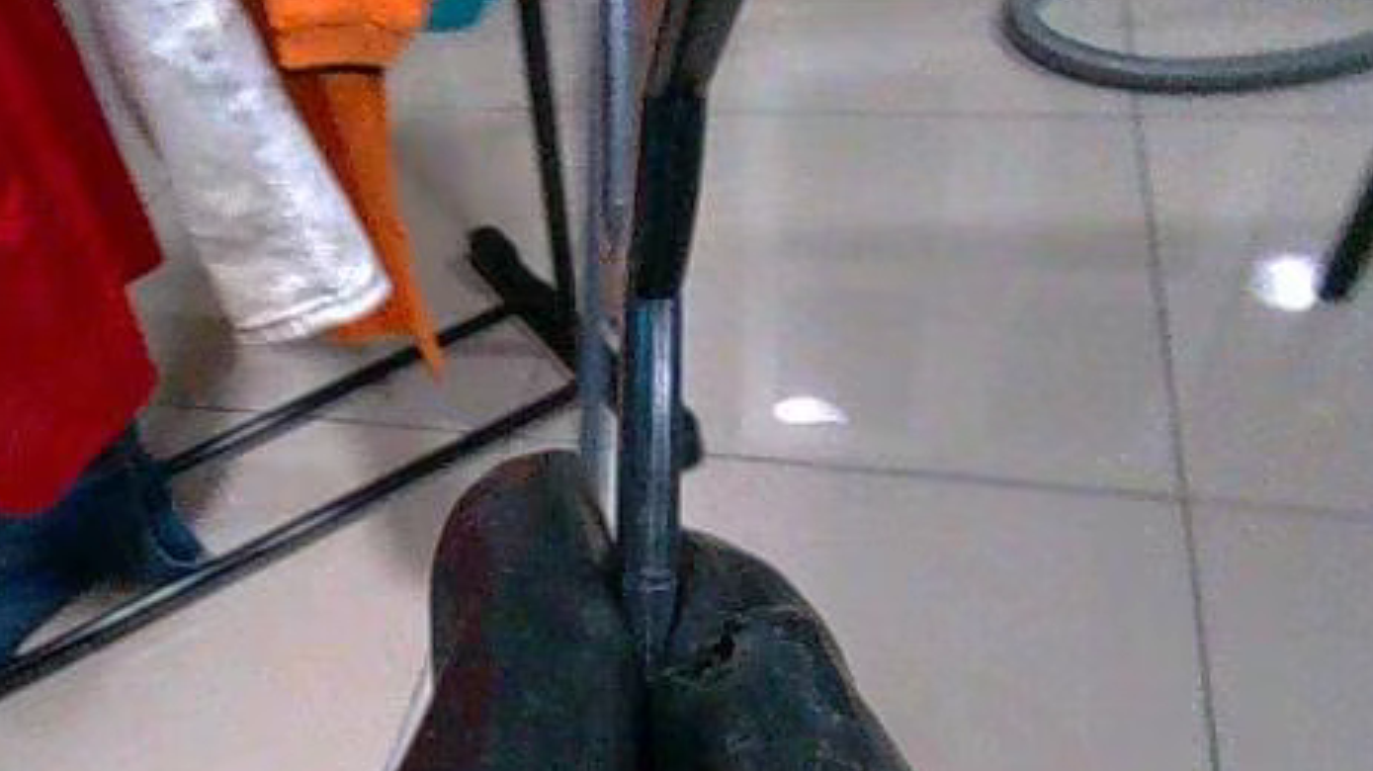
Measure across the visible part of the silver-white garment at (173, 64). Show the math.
Real size ≈ 6.6 cm
Edges: (128, 87), (250, 26)
Apparent size = √((250 - 128)² + (87 - 26)²) = 136 px
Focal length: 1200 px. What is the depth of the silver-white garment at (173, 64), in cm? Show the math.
Depth = focal length × real size / apparent size = 1200 × 6.6 / 136 = 58.2 cm
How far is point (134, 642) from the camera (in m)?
0.958
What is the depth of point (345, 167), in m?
0.717
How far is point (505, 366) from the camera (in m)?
1.106
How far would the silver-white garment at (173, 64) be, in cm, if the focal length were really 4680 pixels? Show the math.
Depth = focal length × real size / apparent size = 4680 × 6.6 / 136 = 227.1 cm
